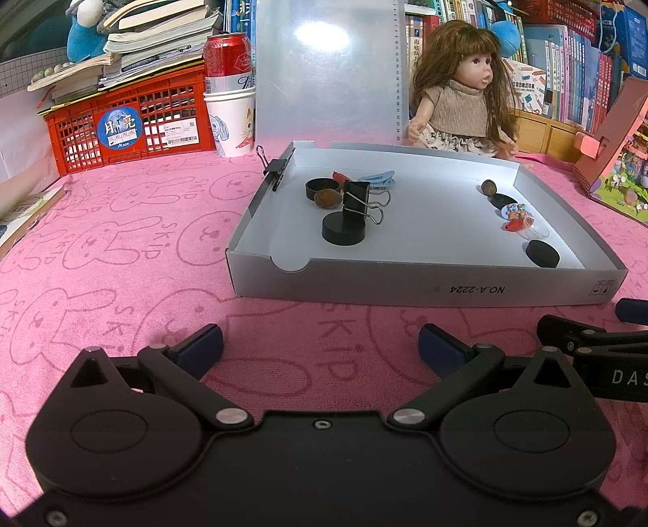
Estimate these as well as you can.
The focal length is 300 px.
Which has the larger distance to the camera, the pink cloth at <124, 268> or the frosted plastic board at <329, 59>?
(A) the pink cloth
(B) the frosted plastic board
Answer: B
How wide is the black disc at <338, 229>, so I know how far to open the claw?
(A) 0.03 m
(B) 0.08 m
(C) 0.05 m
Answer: A
